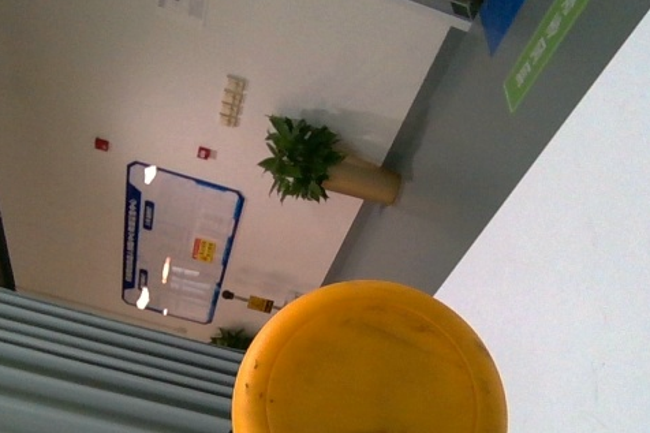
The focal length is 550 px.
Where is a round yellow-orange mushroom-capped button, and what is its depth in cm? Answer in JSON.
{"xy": [369, 413], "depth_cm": 7.3}
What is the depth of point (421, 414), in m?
0.07
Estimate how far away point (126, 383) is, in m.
1.38
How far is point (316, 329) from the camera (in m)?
0.08
